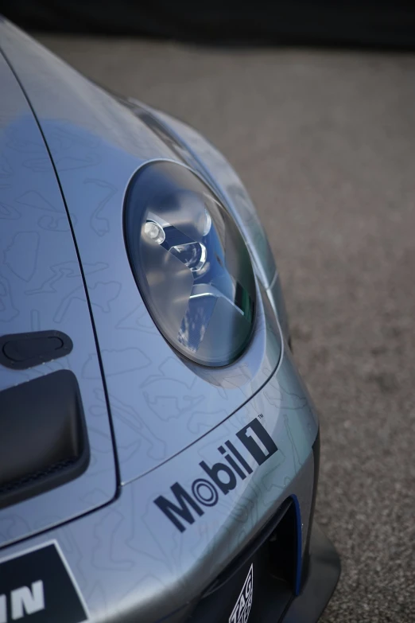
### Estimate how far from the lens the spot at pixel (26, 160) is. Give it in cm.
~136.1 cm.

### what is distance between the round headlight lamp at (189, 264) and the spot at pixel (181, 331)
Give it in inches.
~4.0 in.

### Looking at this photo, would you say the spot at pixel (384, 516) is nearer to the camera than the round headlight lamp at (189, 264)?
No.

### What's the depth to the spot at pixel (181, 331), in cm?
~128.7 cm.

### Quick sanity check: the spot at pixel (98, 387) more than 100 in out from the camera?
No.

